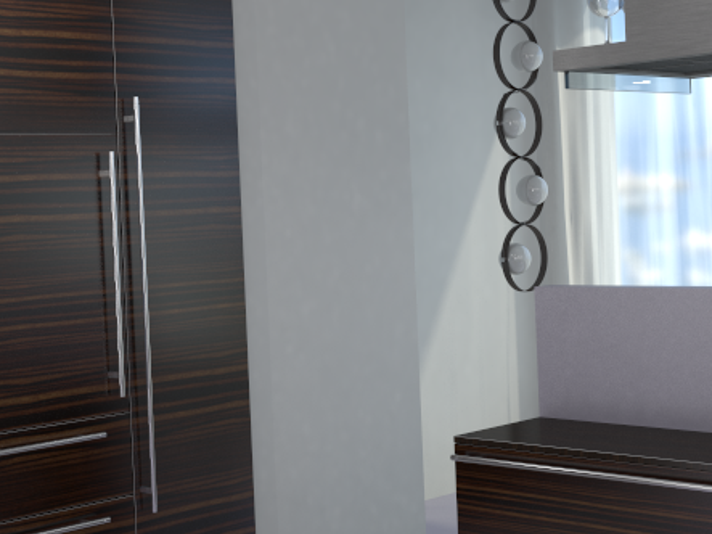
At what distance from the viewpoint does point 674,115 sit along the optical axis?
7840 millimetres

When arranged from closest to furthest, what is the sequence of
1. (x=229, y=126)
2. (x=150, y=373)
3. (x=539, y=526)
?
(x=539, y=526)
(x=150, y=373)
(x=229, y=126)

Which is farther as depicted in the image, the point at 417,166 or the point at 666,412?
the point at 417,166

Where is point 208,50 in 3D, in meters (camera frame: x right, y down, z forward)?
(-0.56, -0.82, 5.38)

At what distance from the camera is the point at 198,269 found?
17.5 ft

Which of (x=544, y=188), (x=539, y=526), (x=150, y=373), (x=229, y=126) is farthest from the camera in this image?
(x=544, y=188)

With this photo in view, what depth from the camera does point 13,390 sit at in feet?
15.5

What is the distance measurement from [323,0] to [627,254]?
289 cm

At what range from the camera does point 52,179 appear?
15.9ft

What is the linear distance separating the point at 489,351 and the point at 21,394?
395 cm

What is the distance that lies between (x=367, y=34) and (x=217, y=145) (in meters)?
1.07

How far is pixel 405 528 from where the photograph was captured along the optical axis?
20.8 ft

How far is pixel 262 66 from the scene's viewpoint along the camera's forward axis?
18.6ft

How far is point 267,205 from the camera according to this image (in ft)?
18.7

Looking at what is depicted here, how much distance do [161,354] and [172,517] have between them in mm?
604

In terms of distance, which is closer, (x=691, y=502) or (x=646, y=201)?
(x=691, y=502)

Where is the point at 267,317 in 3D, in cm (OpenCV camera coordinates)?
(-35, 20, 570)

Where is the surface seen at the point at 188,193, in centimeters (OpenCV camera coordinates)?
(-63, -27, 530)

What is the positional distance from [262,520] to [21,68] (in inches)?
81.3

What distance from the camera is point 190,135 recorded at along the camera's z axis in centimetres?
531

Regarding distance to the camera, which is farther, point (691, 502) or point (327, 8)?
point (327, 8)

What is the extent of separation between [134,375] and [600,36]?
4.10m

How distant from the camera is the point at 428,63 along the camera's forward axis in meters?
7.82
